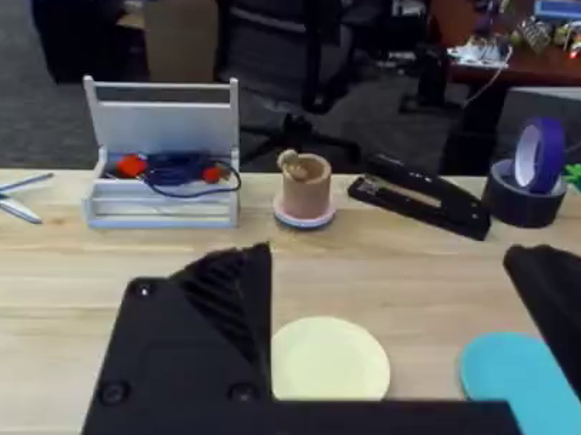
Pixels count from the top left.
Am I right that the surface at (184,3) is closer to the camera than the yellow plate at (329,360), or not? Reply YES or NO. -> NO
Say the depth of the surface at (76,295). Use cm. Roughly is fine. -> 54
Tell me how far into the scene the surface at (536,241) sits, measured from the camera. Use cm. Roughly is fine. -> 65
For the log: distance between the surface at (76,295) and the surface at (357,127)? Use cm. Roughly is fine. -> 237
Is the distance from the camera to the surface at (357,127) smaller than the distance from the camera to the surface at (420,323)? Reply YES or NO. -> NO
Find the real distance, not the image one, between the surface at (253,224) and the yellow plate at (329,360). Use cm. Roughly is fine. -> 22
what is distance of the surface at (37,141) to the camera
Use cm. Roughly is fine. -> 257
